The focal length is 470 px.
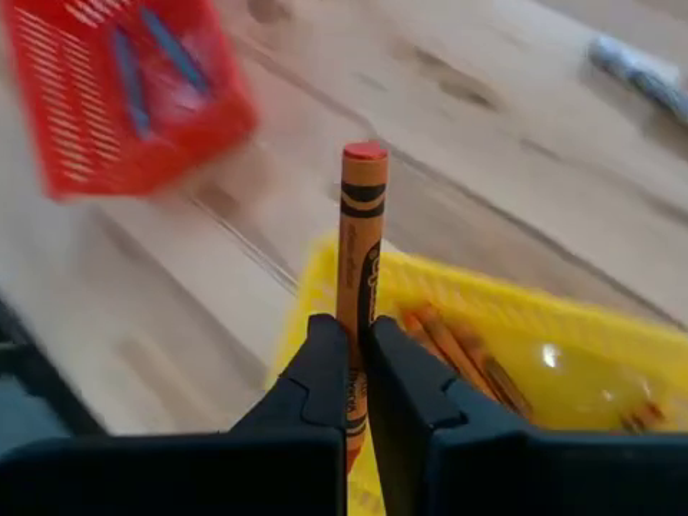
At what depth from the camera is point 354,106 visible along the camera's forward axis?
0.796 ft

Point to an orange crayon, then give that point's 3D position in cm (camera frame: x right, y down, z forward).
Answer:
(361, 235), at (0.3, -0.4, 9.1)

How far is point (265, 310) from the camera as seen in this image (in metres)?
0.24

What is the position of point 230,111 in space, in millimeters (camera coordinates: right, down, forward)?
(-57, -73, 229)

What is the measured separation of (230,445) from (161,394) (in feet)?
0.81

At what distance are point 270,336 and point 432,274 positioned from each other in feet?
0.34

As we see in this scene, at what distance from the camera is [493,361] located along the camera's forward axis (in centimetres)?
20.2

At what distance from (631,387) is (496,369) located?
5.2 cm

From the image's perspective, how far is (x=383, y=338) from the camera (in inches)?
3.58

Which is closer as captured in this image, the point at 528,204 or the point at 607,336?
the point at 607,336

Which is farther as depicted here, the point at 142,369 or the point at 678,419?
the point at 142,369

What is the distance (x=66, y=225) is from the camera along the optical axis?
29.0cm

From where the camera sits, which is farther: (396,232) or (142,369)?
(142,369)

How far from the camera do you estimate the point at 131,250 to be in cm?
27.3

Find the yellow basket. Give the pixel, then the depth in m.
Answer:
[598, 364], 0.196 m

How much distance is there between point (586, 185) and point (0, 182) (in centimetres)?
36.4

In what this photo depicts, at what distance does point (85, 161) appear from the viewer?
0.24m

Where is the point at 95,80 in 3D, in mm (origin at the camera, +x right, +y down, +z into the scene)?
(-159, -113, 286)

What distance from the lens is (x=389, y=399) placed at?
0.258 ft
